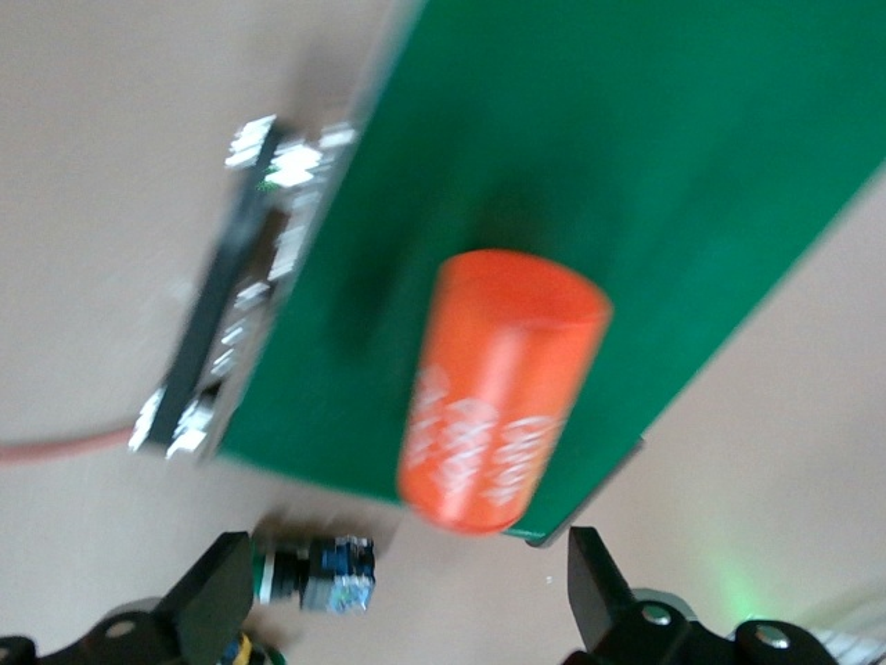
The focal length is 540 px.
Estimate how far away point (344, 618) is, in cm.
38.5
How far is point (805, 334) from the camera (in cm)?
29.0
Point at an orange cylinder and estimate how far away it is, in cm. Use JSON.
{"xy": [518, 322], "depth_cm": 13.9}
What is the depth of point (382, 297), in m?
0.168
